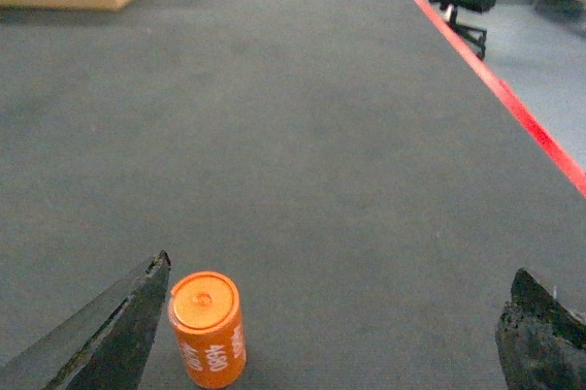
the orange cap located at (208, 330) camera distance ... 24.6 cm
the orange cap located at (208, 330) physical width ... 4.2 cm
